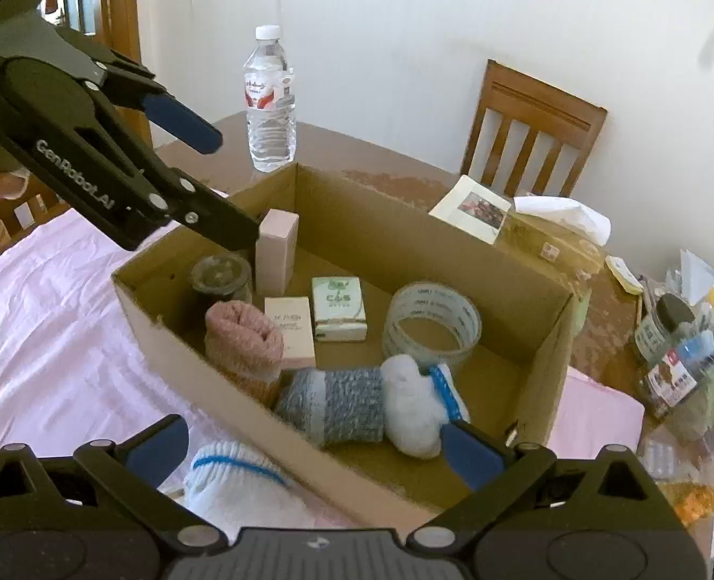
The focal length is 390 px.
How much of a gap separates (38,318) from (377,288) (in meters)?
0.353

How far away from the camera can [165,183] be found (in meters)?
0.120

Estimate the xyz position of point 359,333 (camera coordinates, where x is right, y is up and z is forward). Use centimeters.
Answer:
(0.2, -3.8, 34.7)

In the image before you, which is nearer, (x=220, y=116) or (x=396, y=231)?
(x=396, y=231)

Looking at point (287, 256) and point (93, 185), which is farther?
point (287, 256)

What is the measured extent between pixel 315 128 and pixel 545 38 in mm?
772

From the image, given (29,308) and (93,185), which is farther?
(29,308)

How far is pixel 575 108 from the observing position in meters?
0.932

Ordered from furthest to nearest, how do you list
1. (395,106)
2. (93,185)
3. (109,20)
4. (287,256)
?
1. (109,20)
2. (395,106)
3. (287,256)
4. (93,185)

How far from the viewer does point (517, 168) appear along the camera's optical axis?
111.7 centimetres

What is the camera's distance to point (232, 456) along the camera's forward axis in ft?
0.729

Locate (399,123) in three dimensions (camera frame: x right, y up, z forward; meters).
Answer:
(0.152, 0.564, 1.271)

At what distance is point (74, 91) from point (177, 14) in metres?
1.870

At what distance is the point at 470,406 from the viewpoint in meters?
0.322

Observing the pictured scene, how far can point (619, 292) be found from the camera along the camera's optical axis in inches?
19.30

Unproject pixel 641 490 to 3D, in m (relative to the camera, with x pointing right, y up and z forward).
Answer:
(0.062, -0.040, 0.060)

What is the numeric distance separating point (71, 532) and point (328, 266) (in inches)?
14.91

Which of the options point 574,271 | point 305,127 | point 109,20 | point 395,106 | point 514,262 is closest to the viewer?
point 514,262

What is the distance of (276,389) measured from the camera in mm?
280

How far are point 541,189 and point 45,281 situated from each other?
1.218 meters

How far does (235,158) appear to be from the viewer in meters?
0.577

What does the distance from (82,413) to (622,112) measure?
131.9 centimetres

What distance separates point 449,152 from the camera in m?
1.242
